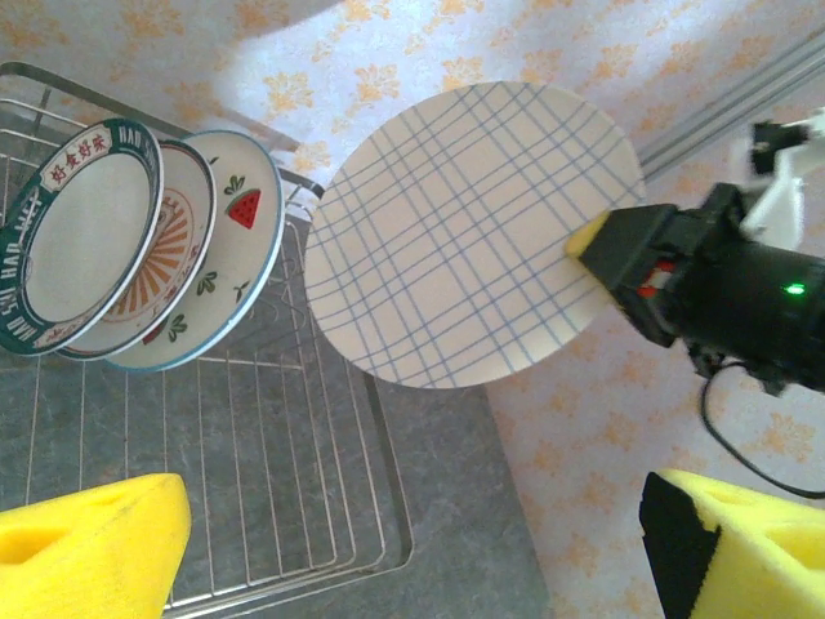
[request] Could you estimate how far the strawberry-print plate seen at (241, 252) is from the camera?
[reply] 0.37 m.
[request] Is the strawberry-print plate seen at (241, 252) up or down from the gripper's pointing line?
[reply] Down.
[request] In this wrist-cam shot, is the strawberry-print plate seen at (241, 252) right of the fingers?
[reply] No.
